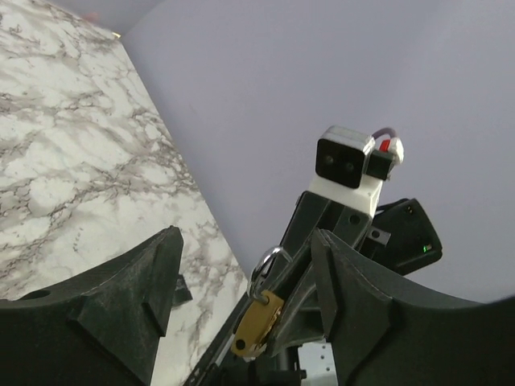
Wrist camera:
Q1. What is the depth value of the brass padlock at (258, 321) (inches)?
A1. Approximately 6.8 in.

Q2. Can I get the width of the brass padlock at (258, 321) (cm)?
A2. Close to 1.7 cm.

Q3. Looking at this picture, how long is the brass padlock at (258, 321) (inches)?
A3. Estimated 1.4 in.

